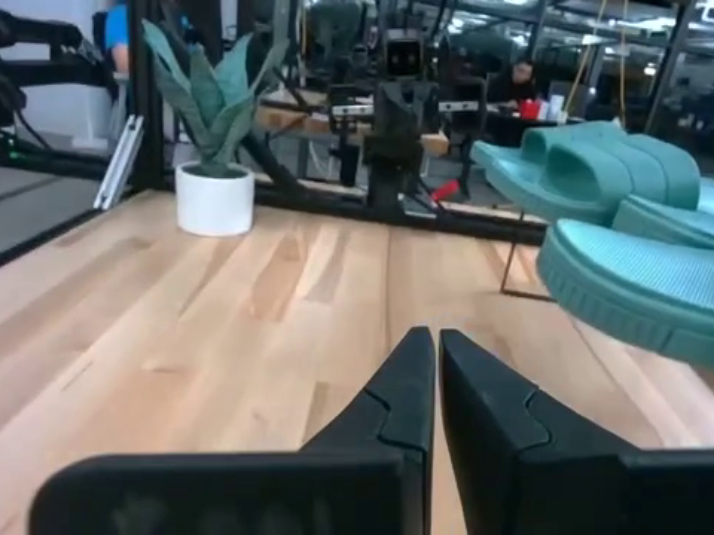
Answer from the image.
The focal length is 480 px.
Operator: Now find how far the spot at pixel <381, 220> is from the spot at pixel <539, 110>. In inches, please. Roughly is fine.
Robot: ~162 in
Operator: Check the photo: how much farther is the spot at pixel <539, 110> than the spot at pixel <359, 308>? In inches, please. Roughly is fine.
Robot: ~149 in
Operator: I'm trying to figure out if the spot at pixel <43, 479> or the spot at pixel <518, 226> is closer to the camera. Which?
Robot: The spot at pixel <43, 479>
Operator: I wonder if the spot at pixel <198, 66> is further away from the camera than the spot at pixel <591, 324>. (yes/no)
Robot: Yes
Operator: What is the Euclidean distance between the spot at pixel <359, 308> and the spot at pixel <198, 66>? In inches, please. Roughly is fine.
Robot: ~13 in
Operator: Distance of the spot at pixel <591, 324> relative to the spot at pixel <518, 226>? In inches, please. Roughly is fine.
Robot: ~24 in
